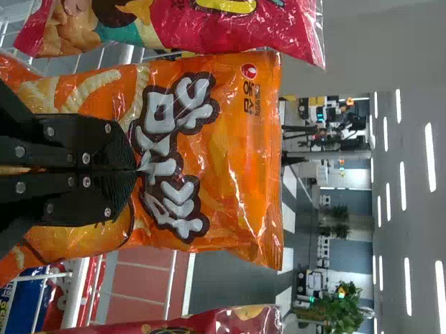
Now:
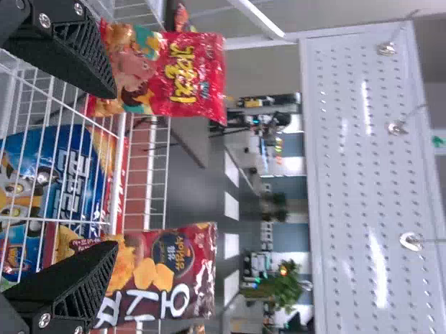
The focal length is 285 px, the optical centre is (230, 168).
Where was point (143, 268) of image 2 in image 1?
out of view
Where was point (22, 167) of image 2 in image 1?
out of view
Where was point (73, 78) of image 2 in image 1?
moved
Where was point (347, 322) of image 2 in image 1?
out of view
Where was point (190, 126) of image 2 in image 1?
hidden
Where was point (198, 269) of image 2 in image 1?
out of view
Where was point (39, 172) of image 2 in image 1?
out of view
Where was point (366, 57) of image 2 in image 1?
out of view
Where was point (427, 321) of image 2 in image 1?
out of view
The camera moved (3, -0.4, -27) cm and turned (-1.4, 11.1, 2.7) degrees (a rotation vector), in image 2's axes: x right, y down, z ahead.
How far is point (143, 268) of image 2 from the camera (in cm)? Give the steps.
Match in image 1: out of view, so can't triangulate
Estimated depth ≈ 39.5 cm
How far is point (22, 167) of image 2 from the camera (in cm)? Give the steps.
Match in image 1: out of view, so can't triangulate
Estimated depth ≈ 45.0 cm
